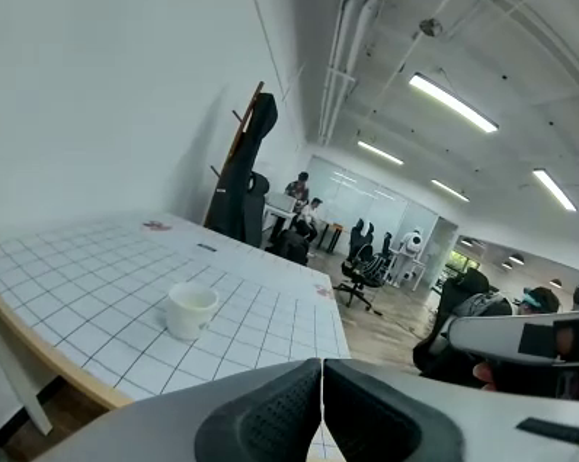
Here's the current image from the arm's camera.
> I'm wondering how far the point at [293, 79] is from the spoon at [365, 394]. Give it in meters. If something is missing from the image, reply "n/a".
n/a
> distance from camera to the point at [441, 263] (meters)?
The camera is 4.69 metres from the point at [441, 263].
> Along the viewing direction, how far away is the point at [207, 198] (meters)?
The camera is 1.75 metres from the point at [207, 198].
